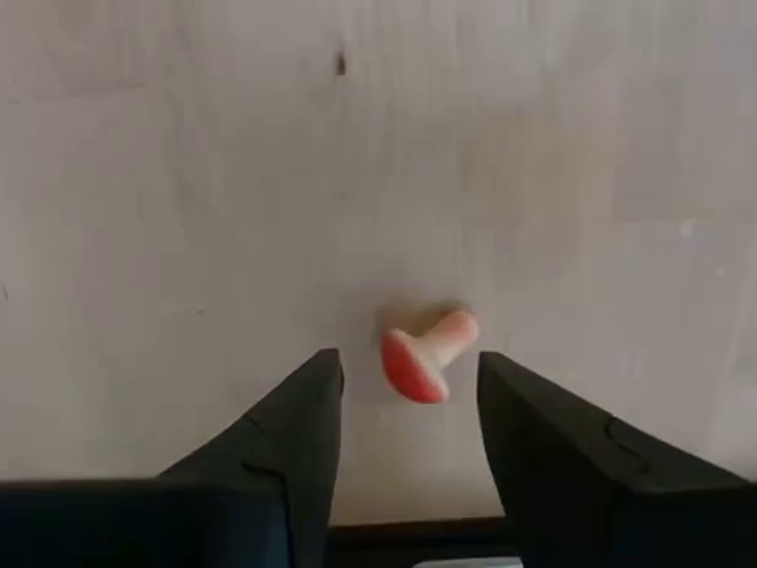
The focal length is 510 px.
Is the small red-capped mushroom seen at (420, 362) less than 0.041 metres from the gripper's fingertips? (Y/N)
N
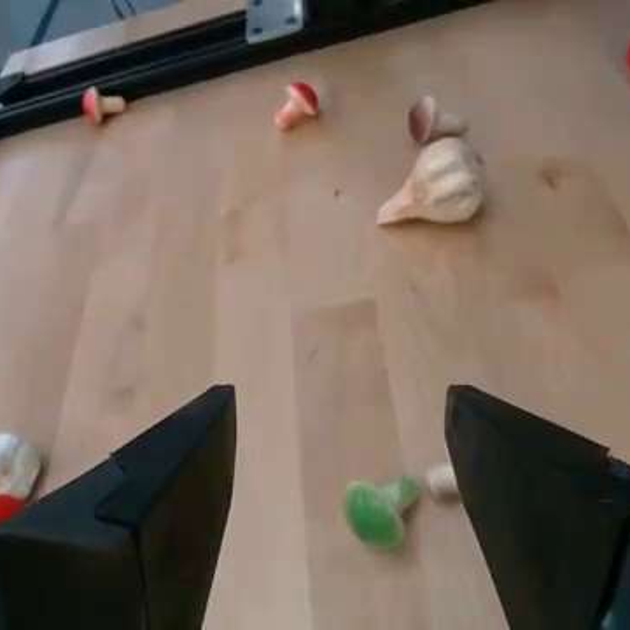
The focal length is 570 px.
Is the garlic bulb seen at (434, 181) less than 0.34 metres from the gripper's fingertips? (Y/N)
Y
